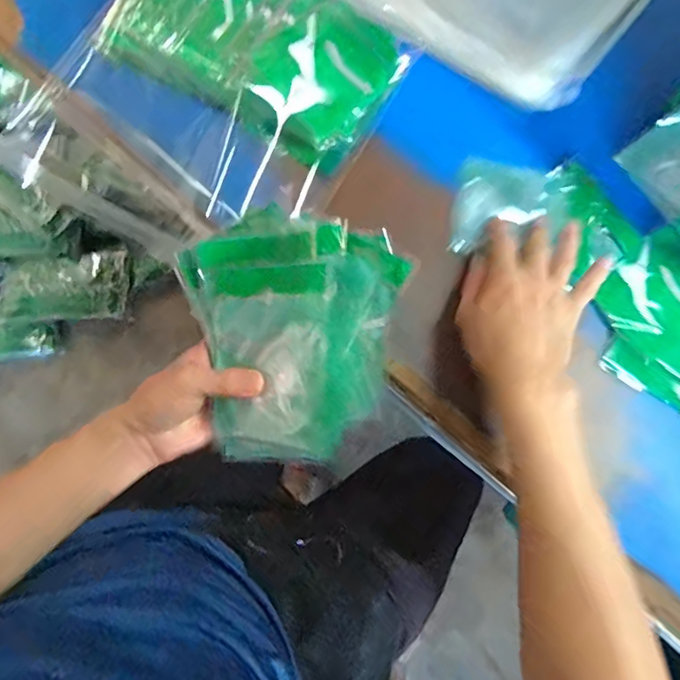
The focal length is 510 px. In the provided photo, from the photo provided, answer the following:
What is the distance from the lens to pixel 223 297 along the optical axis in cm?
40.1

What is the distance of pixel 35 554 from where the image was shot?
0.399 meters

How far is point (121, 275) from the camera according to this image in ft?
3.560

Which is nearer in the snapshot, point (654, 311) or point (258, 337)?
point (258, 337)

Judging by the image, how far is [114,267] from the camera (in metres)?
1.071

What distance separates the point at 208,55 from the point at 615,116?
1.297 feet

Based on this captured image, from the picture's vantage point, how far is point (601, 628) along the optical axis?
32.7cm

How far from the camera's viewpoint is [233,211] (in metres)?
0.411

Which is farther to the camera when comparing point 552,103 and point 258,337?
point 552,103

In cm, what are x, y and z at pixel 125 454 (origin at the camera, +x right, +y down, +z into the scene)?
(-16.9, 8.9, 39.8)

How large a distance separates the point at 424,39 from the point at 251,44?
0.179 metres

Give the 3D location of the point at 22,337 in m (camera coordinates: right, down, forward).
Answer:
(-0.694, -0.006, 1.071)

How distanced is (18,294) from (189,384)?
946mm

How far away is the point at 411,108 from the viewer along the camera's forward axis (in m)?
0.492

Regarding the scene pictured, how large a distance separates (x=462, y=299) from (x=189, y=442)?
25.7cm

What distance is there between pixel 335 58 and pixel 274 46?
0.190 feet

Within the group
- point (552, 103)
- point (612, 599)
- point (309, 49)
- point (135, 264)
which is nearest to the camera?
point (612, 599)

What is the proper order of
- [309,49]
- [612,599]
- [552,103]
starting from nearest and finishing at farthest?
[612,599] → [309,49] → [552,103]

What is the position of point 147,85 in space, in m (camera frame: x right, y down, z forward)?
(-0.176, -0.233, 0.440)

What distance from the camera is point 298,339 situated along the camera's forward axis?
1.193 feet

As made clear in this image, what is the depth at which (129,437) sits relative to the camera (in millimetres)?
397

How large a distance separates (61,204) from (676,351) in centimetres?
106.4
